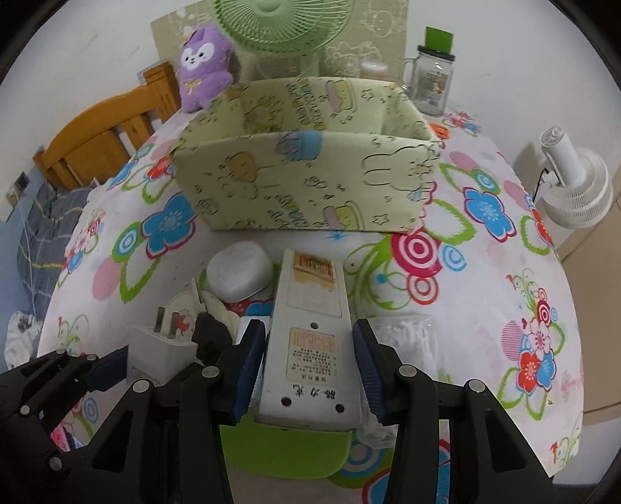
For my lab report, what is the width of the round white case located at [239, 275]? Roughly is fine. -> 0.06 meters
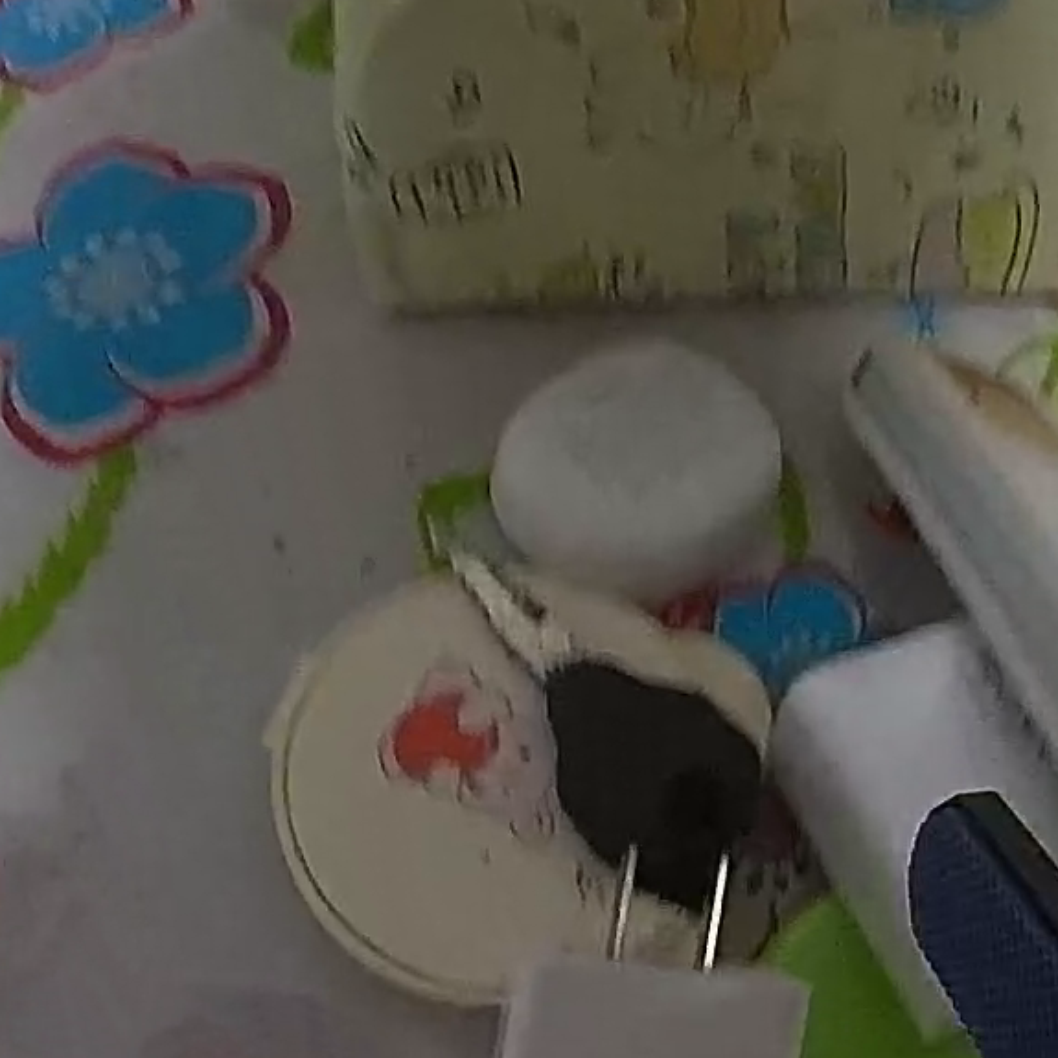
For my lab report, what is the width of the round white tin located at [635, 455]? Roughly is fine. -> 0.05 meters
